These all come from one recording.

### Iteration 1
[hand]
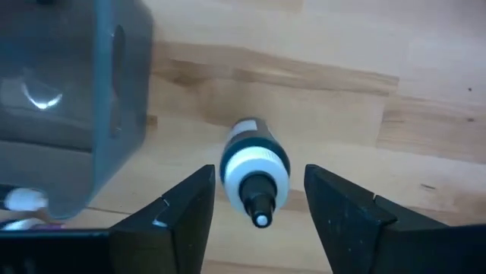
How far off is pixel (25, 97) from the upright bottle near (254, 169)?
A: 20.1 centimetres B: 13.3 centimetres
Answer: A
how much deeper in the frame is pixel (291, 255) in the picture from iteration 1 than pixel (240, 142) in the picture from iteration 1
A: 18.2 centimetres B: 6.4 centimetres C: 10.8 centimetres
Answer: C
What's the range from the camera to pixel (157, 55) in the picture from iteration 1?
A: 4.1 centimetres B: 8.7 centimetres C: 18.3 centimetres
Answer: C

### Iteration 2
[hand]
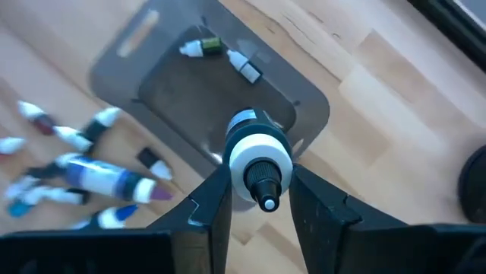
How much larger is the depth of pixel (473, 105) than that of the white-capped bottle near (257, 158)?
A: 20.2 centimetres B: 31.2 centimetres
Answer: A

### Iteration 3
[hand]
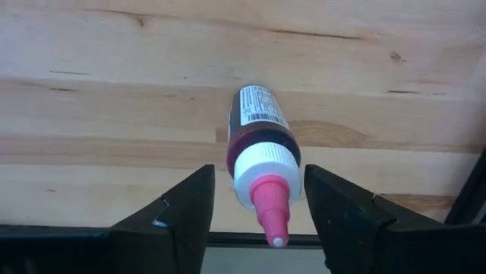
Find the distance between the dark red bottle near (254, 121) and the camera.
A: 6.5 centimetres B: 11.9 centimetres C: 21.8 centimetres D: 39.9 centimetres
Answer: B
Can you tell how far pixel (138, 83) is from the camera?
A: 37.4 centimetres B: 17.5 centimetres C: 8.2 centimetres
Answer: B

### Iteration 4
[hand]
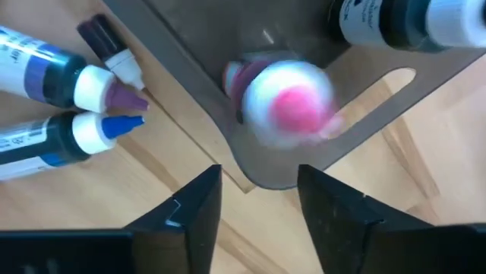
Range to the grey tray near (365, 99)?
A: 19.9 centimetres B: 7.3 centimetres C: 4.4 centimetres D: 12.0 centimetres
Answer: A
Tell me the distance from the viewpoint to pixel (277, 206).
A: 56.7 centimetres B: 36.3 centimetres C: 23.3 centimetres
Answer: C
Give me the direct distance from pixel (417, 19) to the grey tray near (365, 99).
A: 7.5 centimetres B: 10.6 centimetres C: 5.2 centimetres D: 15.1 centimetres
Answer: B
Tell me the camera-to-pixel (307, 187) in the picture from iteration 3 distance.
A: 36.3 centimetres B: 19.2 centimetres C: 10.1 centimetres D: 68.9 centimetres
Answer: C

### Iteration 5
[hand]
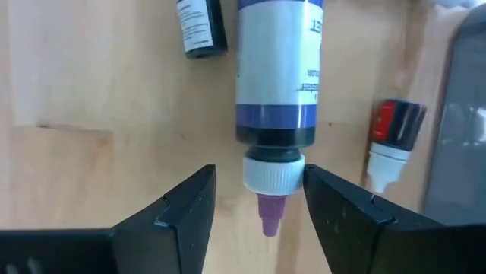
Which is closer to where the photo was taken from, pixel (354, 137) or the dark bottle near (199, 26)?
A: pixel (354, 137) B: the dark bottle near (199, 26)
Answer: B

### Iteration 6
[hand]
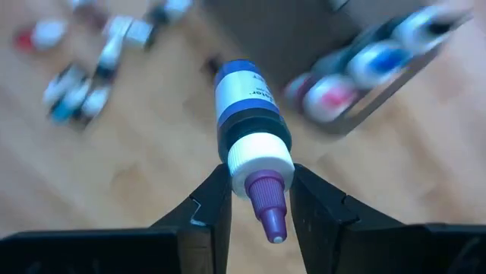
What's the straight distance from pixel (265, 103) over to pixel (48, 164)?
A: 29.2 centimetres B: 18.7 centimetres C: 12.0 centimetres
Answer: A
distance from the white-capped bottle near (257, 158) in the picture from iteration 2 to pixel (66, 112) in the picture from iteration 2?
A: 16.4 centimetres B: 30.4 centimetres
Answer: B
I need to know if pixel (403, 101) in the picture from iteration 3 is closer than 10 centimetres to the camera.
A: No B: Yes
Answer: A
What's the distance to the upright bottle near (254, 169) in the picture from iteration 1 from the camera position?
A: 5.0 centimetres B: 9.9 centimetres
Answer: B
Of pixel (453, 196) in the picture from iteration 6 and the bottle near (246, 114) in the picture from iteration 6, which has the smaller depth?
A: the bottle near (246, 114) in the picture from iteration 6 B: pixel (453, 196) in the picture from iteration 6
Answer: A
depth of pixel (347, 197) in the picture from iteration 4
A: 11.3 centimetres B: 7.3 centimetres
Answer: B
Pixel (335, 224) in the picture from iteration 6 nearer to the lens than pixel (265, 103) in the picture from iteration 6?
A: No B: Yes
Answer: B
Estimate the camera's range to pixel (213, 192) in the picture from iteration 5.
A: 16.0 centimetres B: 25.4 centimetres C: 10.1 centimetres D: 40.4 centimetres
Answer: C
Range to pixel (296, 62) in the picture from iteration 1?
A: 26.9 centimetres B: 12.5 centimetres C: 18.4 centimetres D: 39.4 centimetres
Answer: C
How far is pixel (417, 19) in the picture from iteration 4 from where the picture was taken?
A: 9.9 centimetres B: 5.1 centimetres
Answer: A
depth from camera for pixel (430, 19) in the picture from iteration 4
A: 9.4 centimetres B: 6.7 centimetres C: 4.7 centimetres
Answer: A
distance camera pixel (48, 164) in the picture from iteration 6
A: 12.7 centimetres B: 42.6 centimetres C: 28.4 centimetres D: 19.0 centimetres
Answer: C
